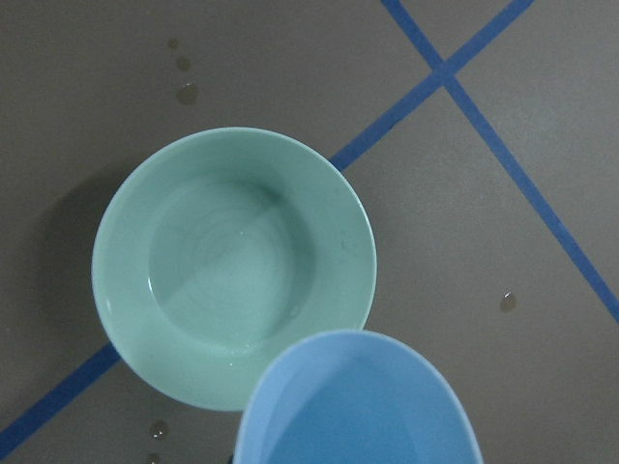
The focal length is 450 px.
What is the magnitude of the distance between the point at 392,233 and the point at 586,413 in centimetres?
17.7

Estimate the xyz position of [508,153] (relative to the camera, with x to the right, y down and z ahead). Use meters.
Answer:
(0.122, -0.048, 0.275)

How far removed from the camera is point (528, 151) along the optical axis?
0.279 metres

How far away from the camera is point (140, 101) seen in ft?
0.732

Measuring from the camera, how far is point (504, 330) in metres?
0.271

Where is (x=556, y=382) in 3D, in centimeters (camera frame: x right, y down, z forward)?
(15.5, 9.6, 27.9)

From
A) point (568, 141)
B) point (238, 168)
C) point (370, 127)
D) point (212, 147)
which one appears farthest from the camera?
point (568, 141)

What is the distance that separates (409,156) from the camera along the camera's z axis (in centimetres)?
25.9

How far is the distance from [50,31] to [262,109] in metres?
0.107

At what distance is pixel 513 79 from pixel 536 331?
0.157m

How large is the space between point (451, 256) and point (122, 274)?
17.9cm

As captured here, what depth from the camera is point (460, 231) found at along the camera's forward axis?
266 millimetres

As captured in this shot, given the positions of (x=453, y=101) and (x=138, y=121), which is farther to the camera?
(x=453, y=101)

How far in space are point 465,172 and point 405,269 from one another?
70mm

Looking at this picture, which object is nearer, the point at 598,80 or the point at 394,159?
the point at 394,159

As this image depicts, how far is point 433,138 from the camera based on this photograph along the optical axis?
0.863ft

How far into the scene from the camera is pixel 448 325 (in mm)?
262

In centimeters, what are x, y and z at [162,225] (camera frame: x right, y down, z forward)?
(-7.1, -0.2, 21.6)

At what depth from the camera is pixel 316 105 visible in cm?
24.6

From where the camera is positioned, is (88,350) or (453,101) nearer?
(88,350)

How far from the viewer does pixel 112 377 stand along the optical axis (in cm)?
21.5

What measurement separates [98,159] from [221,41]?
8.7 centimetres

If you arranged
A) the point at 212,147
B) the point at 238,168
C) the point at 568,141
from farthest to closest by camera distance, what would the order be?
the point at 568,141
the point at 238,168
the point at 212,147
